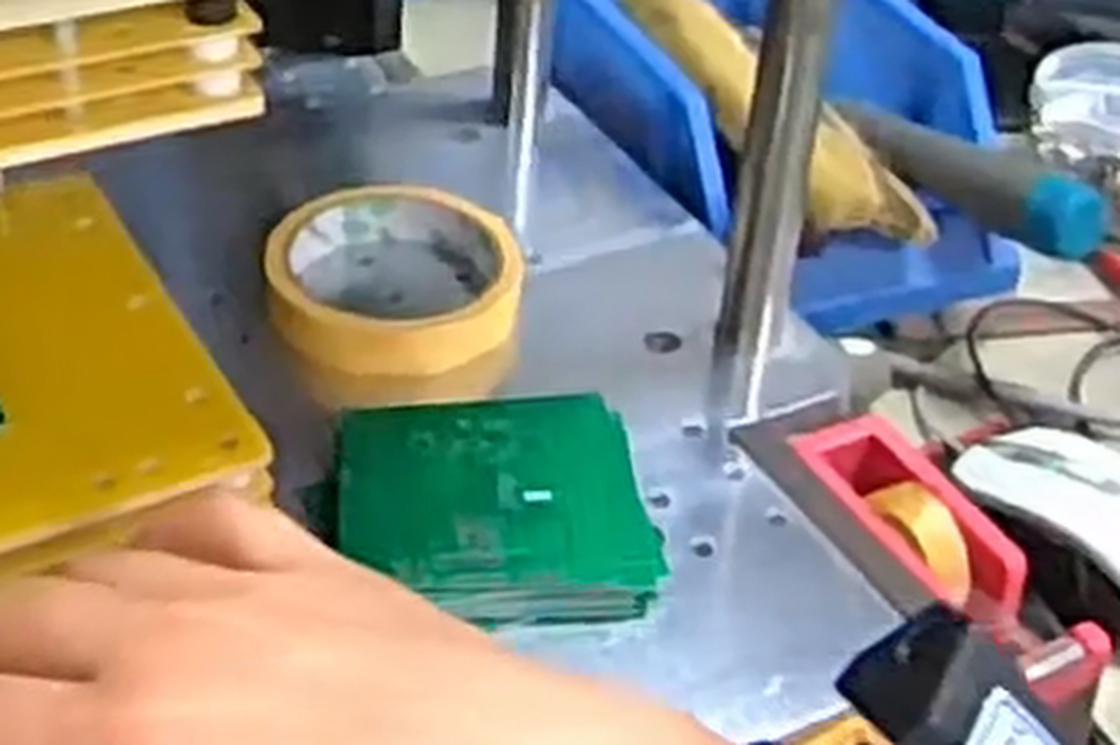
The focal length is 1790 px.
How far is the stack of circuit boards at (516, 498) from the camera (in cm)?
57.0
